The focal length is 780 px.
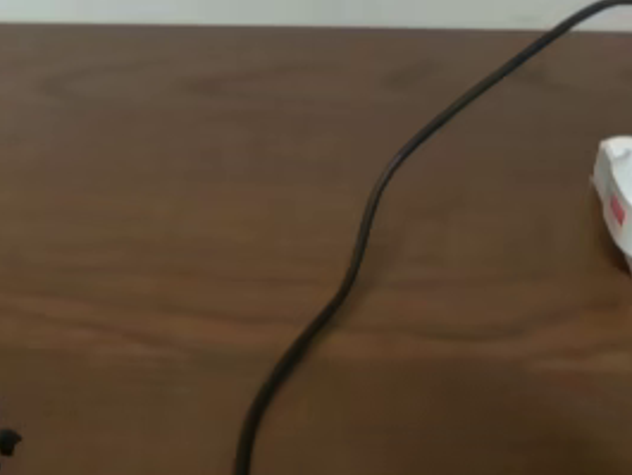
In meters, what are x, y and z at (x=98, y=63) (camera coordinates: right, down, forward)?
(-0.156, -0.126, 0.554)

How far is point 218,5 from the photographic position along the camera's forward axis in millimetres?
602

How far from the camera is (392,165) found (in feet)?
1.416

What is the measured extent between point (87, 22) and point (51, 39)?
4.0 centimetres

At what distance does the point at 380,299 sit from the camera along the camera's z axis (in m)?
0.358

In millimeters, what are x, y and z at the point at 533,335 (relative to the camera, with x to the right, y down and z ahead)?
(95, 42, 339)

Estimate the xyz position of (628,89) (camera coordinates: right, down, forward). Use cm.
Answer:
(21.6, -10.2, 51.9)

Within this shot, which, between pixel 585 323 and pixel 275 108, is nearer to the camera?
pixel 585 323

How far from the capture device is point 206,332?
34.4 cm

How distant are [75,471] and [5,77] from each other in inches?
13.40

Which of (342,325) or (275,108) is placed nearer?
(342,325)

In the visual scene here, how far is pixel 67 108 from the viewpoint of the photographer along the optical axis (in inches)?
19.80

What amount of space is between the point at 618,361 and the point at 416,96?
9.55 inches

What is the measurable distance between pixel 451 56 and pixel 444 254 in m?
0.232

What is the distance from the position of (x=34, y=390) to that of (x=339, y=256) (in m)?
0.149

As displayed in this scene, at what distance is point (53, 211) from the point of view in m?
0.415

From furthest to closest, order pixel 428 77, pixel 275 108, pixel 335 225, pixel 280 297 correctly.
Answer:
pixel 428 77 > pixel 275 108 > pixel 335 225 > pixel 280 297

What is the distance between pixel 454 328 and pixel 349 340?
47 mm

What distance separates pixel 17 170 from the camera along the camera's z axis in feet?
1.459

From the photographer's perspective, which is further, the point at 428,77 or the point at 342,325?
the point at 428,77

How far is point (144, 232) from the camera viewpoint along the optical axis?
399mm

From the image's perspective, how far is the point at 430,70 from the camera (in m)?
0.543

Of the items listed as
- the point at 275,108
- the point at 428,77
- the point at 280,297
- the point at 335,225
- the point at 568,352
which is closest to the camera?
the point at 568,352
